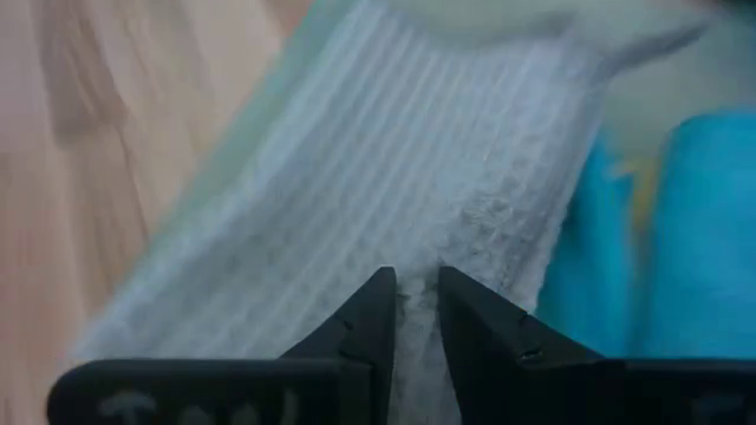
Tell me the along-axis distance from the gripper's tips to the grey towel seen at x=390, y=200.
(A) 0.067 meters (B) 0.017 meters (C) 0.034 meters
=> A
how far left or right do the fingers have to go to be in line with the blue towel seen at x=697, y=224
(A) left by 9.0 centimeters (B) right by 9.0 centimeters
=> B
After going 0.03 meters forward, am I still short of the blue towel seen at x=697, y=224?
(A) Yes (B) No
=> B
